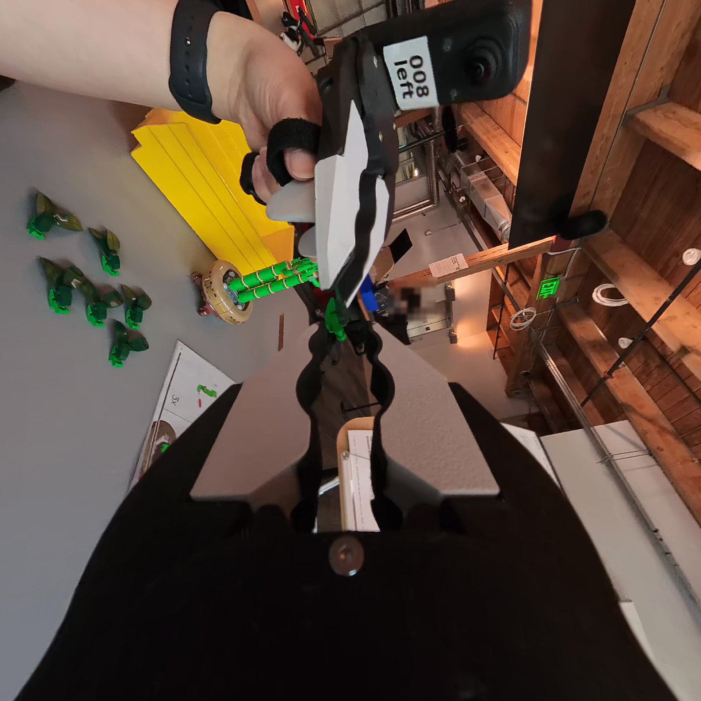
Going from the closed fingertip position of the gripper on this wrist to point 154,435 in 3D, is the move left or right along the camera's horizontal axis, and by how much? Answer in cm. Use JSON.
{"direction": "left", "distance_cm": 21.5}

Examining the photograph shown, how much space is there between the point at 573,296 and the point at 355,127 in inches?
210.00

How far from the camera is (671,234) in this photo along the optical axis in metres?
2.662

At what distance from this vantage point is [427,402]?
0.286 ft

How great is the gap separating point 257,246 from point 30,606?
0.483 m

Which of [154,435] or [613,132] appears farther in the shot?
[613,132]

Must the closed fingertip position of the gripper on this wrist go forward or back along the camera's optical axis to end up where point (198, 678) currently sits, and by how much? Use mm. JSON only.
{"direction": "back", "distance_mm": 115}

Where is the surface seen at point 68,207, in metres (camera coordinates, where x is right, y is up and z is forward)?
(-0.291, 0.147, 0.304)

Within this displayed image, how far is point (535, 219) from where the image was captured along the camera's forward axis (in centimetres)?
318.5

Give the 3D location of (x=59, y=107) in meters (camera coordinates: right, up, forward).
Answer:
(-0.321, 0.268, 0.325)

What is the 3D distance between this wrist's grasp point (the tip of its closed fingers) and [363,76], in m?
0.140

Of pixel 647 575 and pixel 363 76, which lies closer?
pixel 363 76

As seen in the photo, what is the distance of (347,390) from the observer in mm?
4084

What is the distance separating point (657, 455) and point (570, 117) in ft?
11.569

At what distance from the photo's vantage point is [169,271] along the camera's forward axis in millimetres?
419

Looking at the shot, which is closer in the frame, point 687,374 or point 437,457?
point 437,457

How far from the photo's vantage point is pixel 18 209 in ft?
0.856

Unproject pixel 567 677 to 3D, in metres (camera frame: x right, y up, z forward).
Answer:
(0.028, -0.043, 0.038)

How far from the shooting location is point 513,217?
3.135 metres

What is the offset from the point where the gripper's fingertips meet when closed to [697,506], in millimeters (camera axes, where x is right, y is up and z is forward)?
(3419, -1545, 2740)

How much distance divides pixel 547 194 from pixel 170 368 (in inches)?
148.36

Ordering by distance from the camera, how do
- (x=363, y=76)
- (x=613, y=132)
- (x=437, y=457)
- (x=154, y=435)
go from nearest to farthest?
(x=437, y=457)
(x=363, y=76)
(x=154, y=435)
(x=613, y=132)

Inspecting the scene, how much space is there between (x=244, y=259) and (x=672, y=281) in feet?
13.035

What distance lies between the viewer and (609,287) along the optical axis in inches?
124.26

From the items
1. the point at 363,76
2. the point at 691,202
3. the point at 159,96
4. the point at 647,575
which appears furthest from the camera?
the point at 647,575

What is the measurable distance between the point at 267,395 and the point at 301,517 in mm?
383

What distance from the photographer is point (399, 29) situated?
17.5cm
